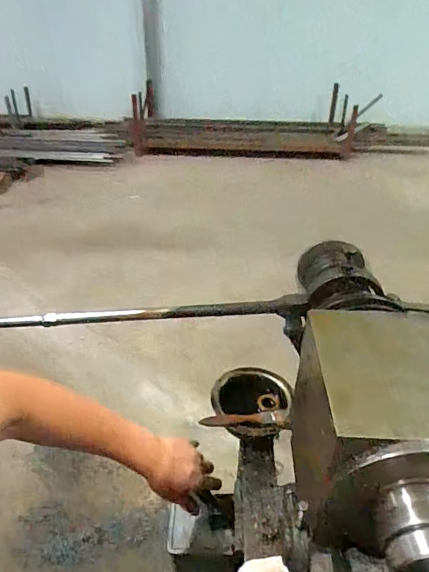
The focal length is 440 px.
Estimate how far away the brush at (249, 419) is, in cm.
65.7
